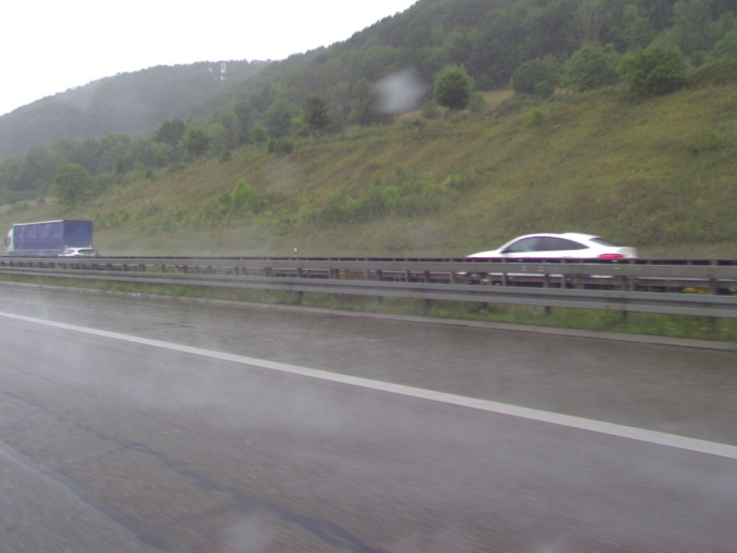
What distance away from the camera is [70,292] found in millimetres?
23153

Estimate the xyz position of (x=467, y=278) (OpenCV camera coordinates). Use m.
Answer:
(2.28, 0.05, 13.97)

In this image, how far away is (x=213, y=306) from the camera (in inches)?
666

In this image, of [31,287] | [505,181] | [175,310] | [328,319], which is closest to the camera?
[328,319]

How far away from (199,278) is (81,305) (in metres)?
8.65

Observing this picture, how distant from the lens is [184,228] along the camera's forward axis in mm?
68743

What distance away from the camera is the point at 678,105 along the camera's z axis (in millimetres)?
48283

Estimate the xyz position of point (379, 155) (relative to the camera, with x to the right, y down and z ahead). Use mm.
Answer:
(1254, -13718, 69419)

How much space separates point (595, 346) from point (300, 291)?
7.08 m

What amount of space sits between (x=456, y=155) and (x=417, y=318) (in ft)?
159

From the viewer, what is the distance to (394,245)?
42.8 m

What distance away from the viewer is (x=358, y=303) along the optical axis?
1391 cm

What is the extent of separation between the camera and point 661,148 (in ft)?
135

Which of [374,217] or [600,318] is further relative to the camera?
[374,217]

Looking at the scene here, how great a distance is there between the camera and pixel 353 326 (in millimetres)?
13773

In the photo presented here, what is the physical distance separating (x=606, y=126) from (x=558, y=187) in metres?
11.2

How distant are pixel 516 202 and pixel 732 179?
1292 centimetres

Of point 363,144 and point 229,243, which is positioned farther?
point 363,144

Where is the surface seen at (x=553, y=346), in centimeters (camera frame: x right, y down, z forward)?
(319, 117, 1053)

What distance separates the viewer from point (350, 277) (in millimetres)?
14599

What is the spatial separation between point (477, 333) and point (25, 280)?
24.0 meters

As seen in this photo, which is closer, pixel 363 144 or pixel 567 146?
pixel 567 146

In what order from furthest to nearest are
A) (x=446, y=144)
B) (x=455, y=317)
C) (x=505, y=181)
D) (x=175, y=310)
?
1. (x=446, y=144)
2. (x=505, y=181)
3. (x=175, y=310)
4. (x=455, y=317)
